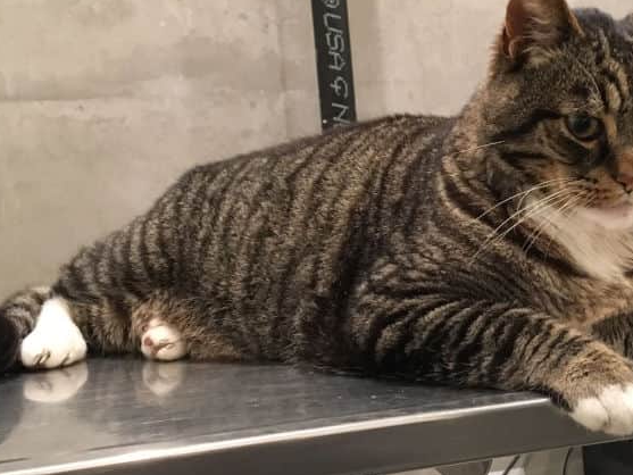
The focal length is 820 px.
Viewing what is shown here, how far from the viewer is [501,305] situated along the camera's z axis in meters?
0.84

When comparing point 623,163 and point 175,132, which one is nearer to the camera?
point 623,163

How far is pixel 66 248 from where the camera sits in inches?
68.9

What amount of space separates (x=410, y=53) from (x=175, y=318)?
0.90 metres

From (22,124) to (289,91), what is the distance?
54cm

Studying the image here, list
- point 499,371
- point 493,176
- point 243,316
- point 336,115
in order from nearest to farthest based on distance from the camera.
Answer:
1. point 499,371
2. point 493,176
3. point 243,316
4. point 336,115

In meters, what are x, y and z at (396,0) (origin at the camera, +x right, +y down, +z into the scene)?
(0.18, -0.53, 1.81)

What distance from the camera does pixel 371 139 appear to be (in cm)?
127

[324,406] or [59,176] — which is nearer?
[324,406]

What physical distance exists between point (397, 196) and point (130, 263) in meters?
0.45

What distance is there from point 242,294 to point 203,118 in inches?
27.7

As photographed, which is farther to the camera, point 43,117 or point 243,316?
point 43,117

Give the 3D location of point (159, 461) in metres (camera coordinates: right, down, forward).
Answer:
(-0.11, 0.17, 0.64)

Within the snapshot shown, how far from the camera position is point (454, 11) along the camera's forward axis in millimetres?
1829

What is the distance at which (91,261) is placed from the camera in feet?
4.34

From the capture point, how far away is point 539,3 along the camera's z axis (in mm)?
850

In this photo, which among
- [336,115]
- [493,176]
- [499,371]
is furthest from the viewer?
[336,115]

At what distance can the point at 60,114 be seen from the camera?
1.74 metres

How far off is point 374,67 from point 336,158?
24.9 inches

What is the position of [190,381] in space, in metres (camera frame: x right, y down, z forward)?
(-0.14, 0.17, 0.99)

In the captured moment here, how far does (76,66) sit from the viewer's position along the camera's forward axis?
68.2 inches

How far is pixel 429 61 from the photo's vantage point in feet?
6.01

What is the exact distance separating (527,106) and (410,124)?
1.37 feet
